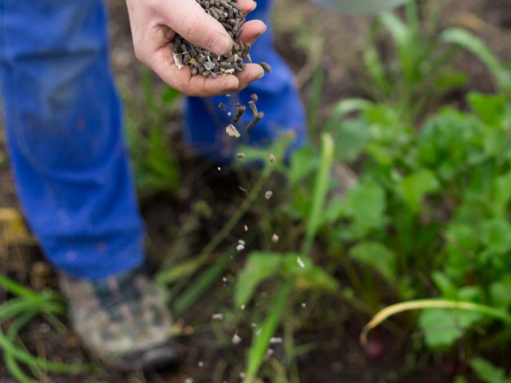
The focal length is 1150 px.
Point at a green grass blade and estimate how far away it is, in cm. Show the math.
Pixel: (432, 305)
Endpoints: (371, 319), (510, 313)
Span in pixels = √((510 − 371)² + (319 − 313)²) = 139 px
Physical span ≈ 18.0 cm
Distance from the camera = focal length × physical span / span in pixels = 1150 × 18.0 / 139 = 148.9 cm
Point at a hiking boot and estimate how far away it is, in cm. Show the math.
Pixel: (122, 320)
Endpoints: (61, 274), (176, 362)
Span in pixels = √((176 − 61)² + (362 − 274)²) = 145 px
Physical span ≈ 21.5 cm
Distance from the camera = focal length × physical span / span in pixels = 1150 × 21.5 / 145 = 170.5 cm
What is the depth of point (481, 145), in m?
1.636
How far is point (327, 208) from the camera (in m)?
1.662
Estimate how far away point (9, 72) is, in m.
1.565
